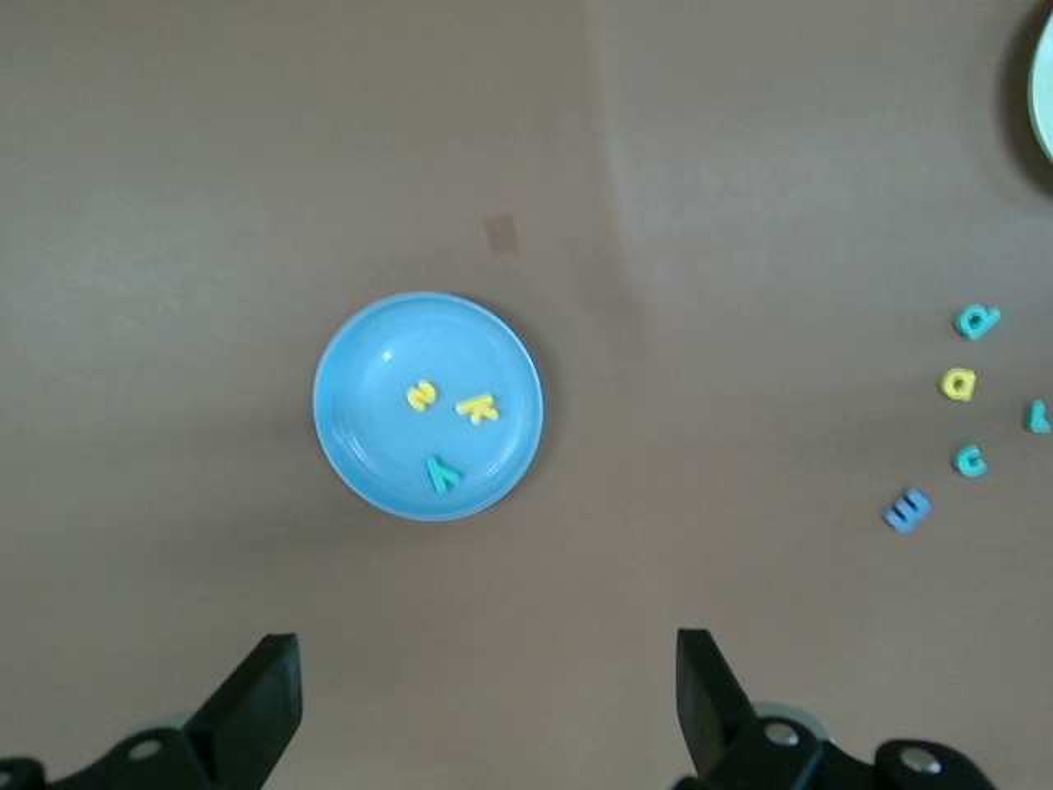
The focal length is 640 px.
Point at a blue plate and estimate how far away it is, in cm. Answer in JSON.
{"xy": [356, 443], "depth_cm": 56.9}
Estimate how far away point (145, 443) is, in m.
0.584
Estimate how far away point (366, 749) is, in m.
0.633
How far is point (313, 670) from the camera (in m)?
0.620
